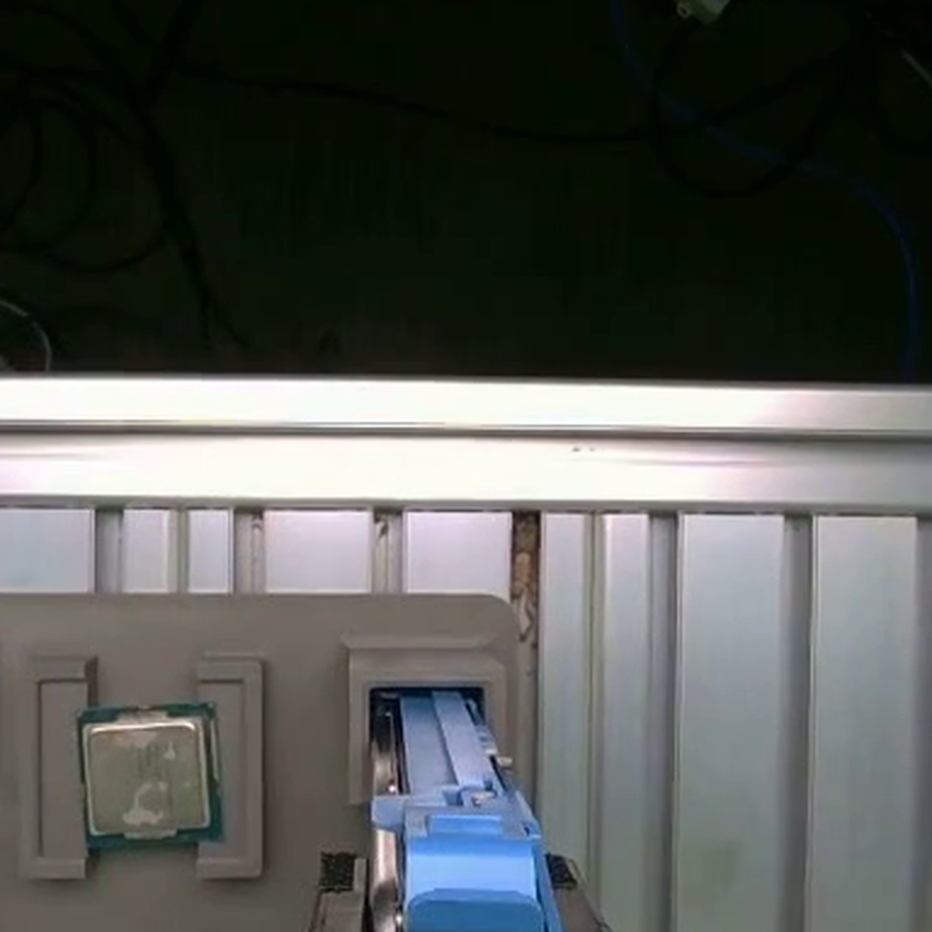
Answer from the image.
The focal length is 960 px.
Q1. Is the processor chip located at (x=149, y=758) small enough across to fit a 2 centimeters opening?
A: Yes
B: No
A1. B

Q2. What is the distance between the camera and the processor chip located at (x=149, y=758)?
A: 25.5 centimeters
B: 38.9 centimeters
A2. A

